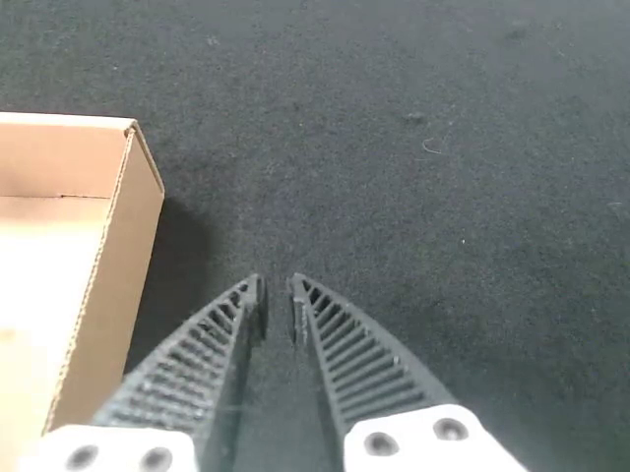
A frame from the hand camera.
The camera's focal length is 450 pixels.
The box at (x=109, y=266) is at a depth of 6.2 in.
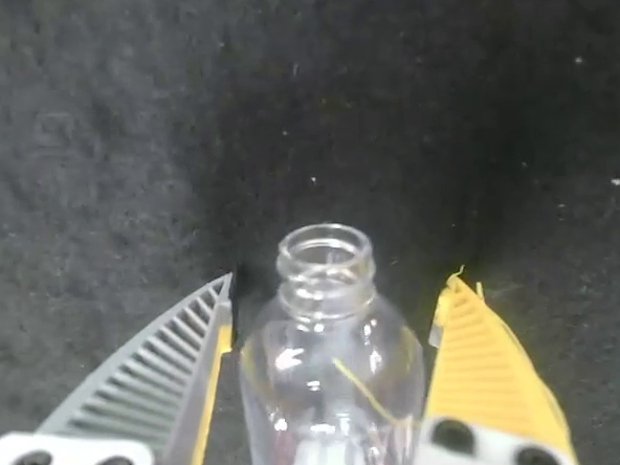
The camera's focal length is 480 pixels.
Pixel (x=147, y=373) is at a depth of 3.6 in.
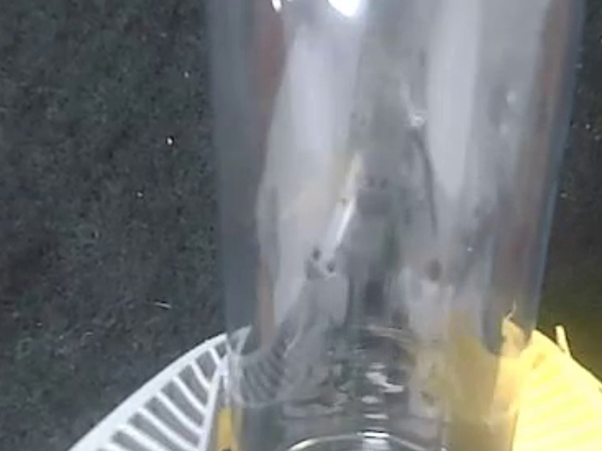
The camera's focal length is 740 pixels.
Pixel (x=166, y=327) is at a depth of 5.6 in.
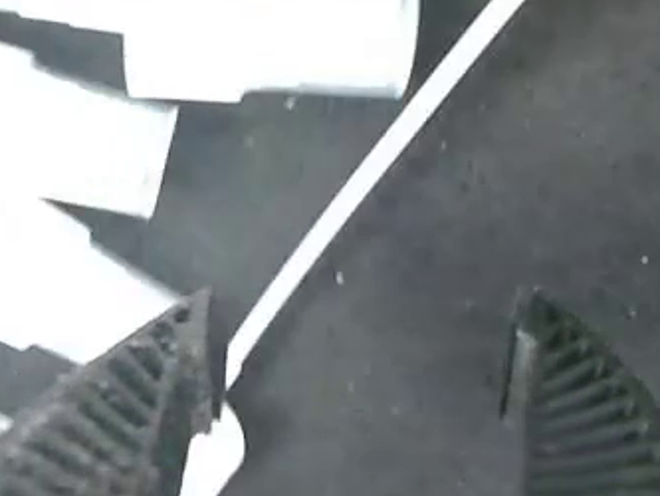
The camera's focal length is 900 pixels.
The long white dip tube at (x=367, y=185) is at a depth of 6.2 in.
